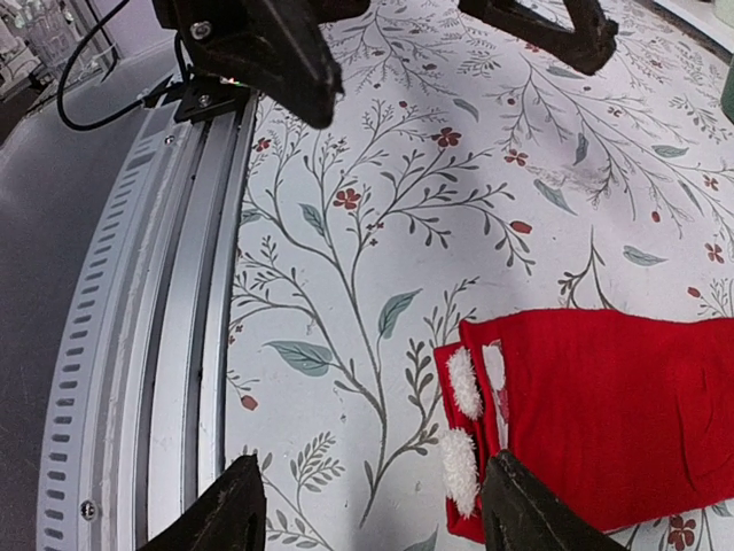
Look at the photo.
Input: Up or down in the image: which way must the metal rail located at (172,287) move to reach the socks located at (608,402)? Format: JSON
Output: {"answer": "down"}
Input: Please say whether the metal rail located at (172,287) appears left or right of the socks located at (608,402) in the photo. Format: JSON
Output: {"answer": "left"}
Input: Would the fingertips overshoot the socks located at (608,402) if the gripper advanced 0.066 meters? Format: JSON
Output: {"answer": true}
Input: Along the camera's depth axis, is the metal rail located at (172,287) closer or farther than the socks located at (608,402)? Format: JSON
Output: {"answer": "farther"}
